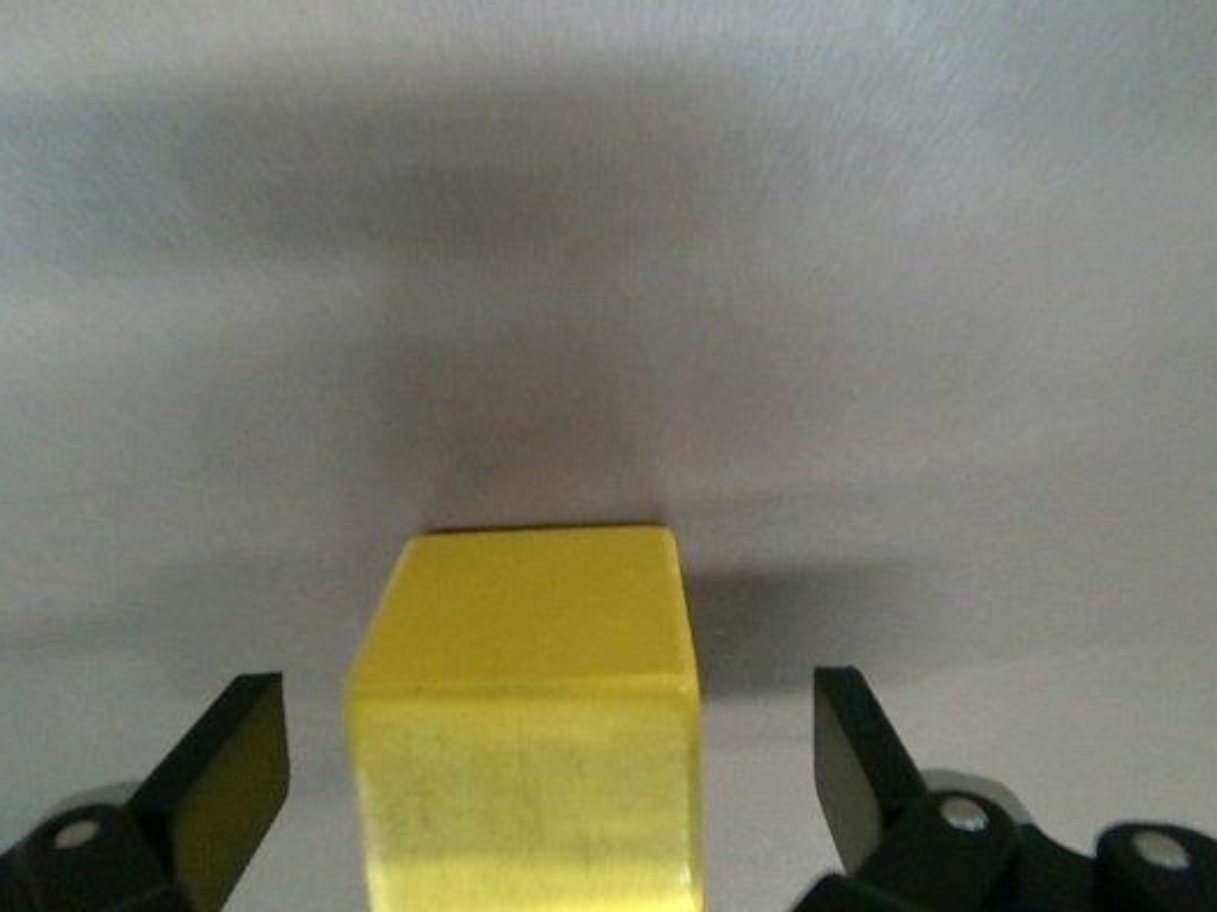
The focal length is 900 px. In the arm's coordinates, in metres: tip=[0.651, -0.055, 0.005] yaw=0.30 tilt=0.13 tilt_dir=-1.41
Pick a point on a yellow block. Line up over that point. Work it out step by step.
Yellow block: pixel (524, 704)
Spot straight below the gripper: (550, 686)
Offset right in the image ≈ -0.001 m
Offset up in the image ≈ 0.024 m (measured in the arm's xy plane; from this camera angle, the point appears below the landing spot)
Image right, in the arm's axes = (cos(yaw), sin(yaw)) = (cos(0.30), sin(0.30)) = (0.955, 0.296)
Image up, in the arm's axes = (-sin(yaw), cos(yaw)) = (-0.296, 0.955)
Move = offset right × image right + offset up × image up = -0.001 × (0.955, 0.296) + 0.024 × (-0.296, 0.955) = (-0.008, 0.023) m
Target = tip + move = (0.651, -0.055) + (-0.008, 0.023) = (0.643, -0.032) m
Distance to move = √((-0.008)² + 0.023²) = 0.024 m
Already lined up (within 0.02 m)? 0.024 ≥ 0.02, so no
